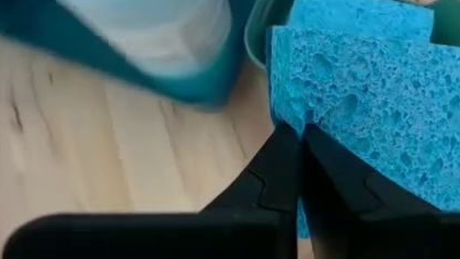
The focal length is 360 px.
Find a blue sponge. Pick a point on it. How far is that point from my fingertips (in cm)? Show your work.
Where the fingertips would meet: pixel (301, 141), depth ≈ 11.0 cm
Blue sponge: pixel (335, 9), depth ≈ 24.7 cm
Forward = object depth - fingertip depth = 24.7 - 11.0 = 13.7 cm
Right of the fingertips ≈ 3.7 cm
Down from the fingertips ≈ -6.8 cm
Straight-line distance = √(forward² + right² + down²) = √(13.7² + 3.7² + (-6.8)²) = 15.7 cm
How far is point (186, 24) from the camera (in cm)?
19.7
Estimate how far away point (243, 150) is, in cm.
28.9
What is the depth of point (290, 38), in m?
0.109
